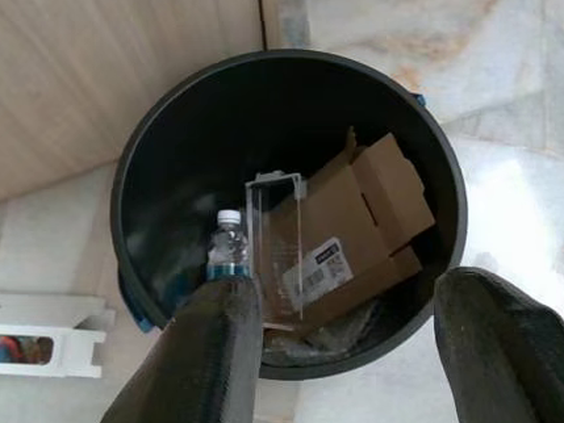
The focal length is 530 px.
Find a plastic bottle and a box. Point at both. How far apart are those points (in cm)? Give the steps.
Plastic bottle: at (229, 244), depth ≈ 64.2 cm
Box: at (363, 209), depth ≈ 53.6 cm
Difference across the image ≈ 15.5 cm
Depth difference = 64.2 - 53.6 = 10.6 cm
Total distance = √(difference across the image² + depth difference²) = √(15.5² + 10.6²) = 18.8 cm
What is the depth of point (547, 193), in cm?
74.1
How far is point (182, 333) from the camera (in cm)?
7.2
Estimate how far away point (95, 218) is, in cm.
70.7
